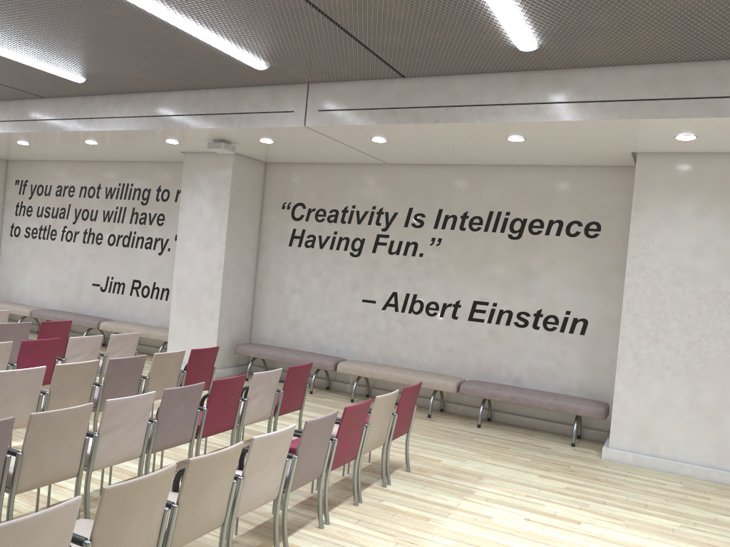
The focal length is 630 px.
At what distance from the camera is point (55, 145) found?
35.1 feet

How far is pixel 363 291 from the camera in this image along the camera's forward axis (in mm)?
9613

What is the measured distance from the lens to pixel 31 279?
514 inches

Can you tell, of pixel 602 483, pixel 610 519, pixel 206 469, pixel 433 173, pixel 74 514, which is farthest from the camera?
pixel 433 173

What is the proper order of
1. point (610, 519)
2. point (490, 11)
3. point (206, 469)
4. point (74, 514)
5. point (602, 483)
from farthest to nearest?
1. point (602, 483)
2. point (610, 519)
3. point (490, 11)
4. point (206, 469)
5. point (74, 514)

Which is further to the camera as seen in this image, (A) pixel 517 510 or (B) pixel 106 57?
(B) pixel 106 57

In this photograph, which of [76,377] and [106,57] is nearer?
[76,377]

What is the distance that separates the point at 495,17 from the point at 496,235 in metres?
4.09

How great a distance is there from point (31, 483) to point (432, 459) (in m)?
3.92

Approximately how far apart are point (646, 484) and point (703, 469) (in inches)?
32.5

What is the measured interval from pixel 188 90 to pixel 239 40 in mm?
2341

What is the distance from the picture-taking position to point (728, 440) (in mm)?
6686

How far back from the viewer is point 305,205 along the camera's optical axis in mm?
10123

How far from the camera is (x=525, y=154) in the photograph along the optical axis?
7.84 metres

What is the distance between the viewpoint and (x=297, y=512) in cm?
488

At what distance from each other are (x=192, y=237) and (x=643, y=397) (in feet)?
22.5

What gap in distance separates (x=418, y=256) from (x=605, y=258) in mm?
2574

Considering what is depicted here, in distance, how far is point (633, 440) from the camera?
710cm

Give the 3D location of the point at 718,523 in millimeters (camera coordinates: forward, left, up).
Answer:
(5467, -3055, -2162)

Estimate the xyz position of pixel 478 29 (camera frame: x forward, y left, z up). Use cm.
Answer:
(528, -95, 204)

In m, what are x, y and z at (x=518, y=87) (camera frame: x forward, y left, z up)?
(6.25, -1.52, 1.85)

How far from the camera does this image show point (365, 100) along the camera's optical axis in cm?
701
